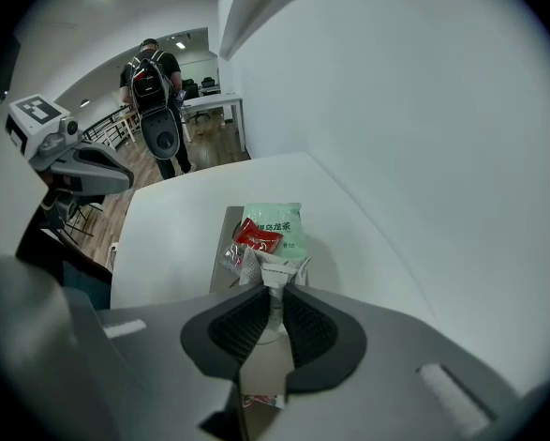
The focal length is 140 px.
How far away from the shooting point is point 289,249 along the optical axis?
177 mm

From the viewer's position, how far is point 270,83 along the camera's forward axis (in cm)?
57.7

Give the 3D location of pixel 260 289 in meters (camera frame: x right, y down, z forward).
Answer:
(-0.011, 0.051, 0.099)

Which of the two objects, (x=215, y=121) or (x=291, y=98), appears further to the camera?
(x=215, y=121)

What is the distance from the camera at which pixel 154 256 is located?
240 mm

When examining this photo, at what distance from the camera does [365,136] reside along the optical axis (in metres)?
0.240

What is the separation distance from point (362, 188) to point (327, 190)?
0.089m

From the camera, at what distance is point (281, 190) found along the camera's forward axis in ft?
1.154

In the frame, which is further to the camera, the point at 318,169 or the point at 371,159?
the point at 318,169

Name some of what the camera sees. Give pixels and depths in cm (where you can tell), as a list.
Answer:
- silvery packet (232, 256): 17.7 cm
- person (174, 75)
- small pale packet (273, 276): 10.8 cm
- green packet (276, 226): 19.4 cm
- red packet (257, 238): 17.9 cm

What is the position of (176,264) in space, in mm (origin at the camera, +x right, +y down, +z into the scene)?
(-186, 83, 235)

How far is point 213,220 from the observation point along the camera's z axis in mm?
295

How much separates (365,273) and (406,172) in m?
0.199

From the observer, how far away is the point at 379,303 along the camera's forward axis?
0.628ft

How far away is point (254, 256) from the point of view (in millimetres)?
113

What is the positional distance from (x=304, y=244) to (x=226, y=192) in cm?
25.0

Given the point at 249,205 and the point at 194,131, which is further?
the point at 194,131

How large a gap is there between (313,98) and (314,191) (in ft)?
0.989
